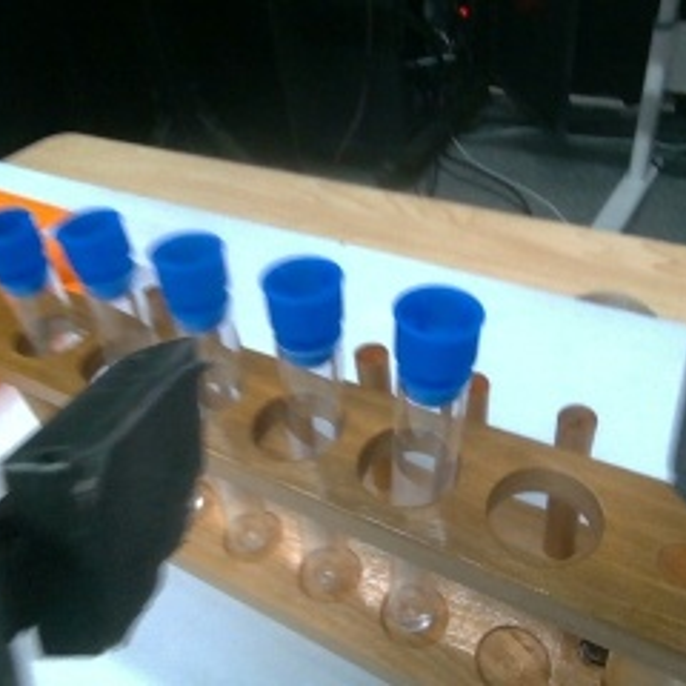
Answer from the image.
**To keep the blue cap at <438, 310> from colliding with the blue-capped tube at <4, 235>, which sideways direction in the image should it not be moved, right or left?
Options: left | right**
left

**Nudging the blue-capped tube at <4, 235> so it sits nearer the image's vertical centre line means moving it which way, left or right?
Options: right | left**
right

